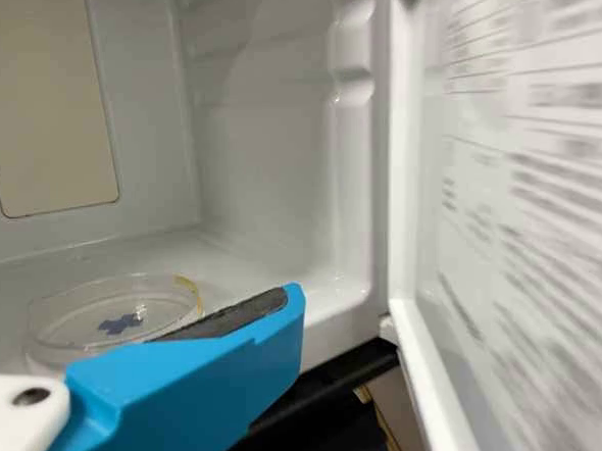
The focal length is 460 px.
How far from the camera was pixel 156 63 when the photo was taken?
17.43 inches

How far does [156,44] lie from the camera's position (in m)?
0.44

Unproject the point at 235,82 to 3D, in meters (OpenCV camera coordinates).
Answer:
(-0.056, -0.122, 0.394)

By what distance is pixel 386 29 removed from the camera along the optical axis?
257 millimetres

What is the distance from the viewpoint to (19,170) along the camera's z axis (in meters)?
0.40

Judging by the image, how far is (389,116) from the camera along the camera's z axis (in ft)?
0.88

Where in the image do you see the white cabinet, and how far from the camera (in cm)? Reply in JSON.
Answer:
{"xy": [265, 182], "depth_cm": 38.3}

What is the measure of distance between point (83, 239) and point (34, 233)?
41 mm

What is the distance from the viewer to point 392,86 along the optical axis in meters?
0.26

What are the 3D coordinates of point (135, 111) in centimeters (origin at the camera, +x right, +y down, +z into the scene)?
(-15.9, -10.9, 44.2)

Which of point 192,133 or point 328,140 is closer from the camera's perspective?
point 328,140

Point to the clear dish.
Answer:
(65,317)

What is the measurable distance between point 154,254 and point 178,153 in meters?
0.11

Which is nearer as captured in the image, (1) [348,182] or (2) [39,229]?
(1) [348,182]

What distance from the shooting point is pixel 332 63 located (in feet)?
0.95

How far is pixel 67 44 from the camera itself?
0.40 m

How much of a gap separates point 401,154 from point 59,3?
0.32 metres

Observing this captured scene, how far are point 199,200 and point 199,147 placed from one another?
0.06m
